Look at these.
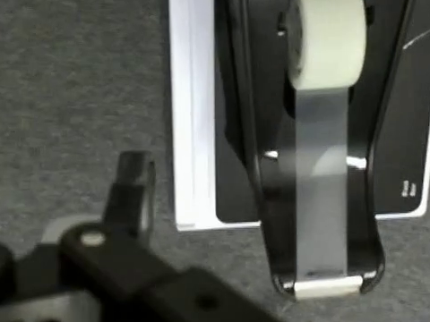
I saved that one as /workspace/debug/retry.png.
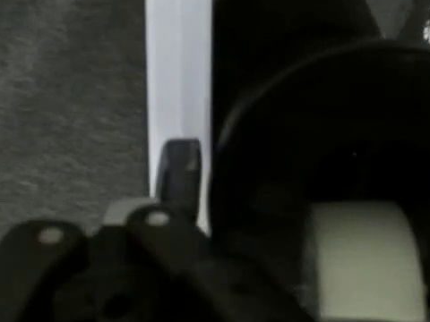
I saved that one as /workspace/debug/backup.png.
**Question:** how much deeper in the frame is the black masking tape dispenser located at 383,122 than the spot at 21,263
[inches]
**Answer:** 1.1

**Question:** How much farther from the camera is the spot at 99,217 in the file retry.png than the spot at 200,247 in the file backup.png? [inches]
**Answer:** 8.7

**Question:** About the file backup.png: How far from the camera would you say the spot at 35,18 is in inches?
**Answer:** 7.6

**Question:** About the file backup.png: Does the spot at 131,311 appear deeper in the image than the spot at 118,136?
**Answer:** nope

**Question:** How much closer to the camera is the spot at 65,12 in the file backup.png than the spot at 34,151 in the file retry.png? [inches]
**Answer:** 4.7

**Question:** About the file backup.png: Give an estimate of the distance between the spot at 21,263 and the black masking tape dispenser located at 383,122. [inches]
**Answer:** 3.0

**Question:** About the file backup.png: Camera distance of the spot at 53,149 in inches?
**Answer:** 8.2

